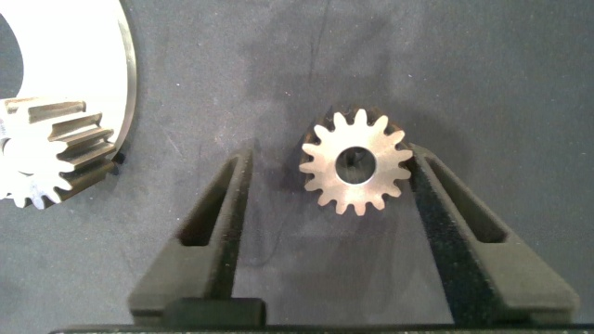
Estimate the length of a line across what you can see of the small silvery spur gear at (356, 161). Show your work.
True span ≈ 3.6 cm
Endpoints: (352, 204), (361, 108)
Apparent span = √((361 − 352)² + (204 − 108)²) = 96 px
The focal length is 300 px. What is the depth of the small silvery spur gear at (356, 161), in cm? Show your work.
Distance from the camera = focal length × true span ÷ apparent span = 300 × 3.6 ÷ 96 = 11.2 cm
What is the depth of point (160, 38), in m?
0.12
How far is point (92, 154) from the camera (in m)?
0.12
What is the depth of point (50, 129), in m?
0.11
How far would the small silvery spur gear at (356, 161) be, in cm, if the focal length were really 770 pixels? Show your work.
Distance from the camera = focal length × true span ÷ apparent span = 770 × 3.6 ÷ 96 = 28.9 cm
